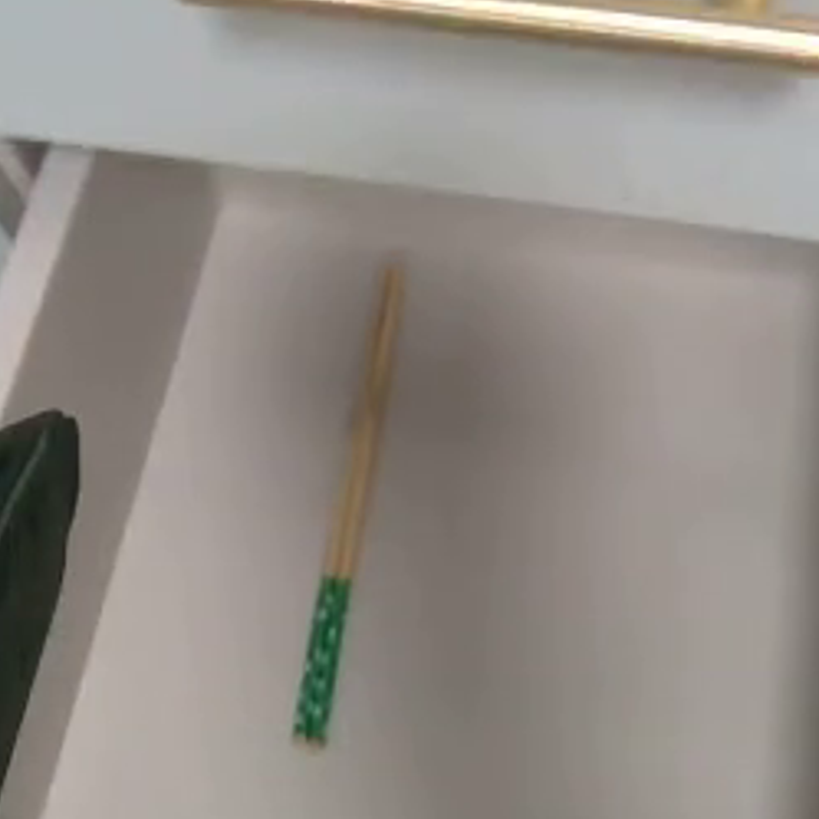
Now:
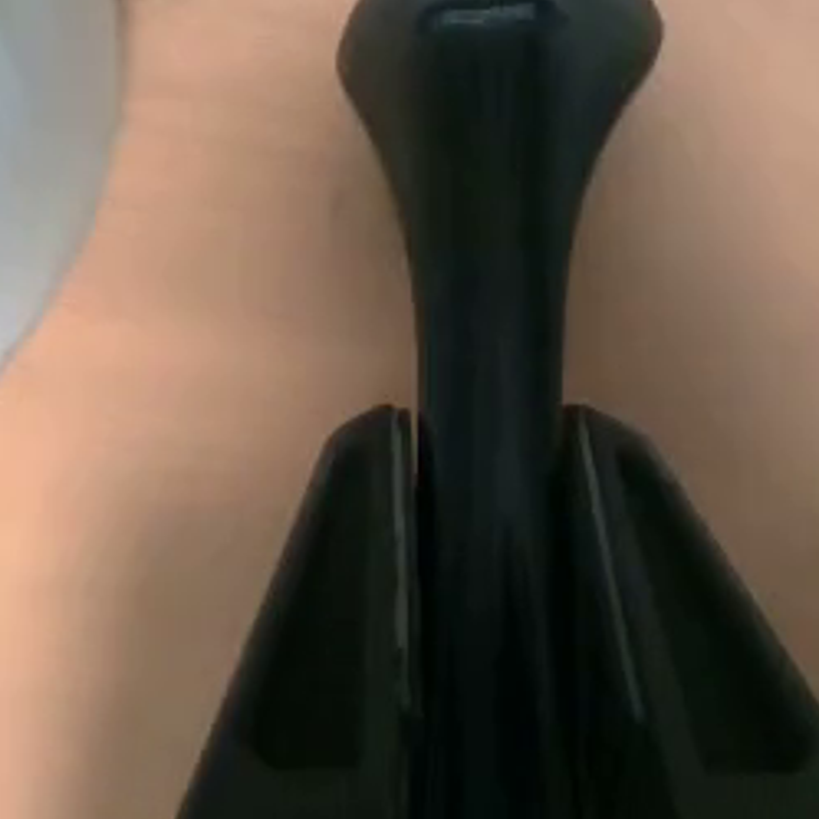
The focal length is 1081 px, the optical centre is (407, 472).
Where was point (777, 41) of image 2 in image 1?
out of view
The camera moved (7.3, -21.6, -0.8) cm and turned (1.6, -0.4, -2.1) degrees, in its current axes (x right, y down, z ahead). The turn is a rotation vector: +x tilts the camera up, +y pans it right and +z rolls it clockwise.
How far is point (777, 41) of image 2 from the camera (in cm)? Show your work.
In image 1: out of view, so can't triangulate
Estimated depth ≈ 16.6 cm
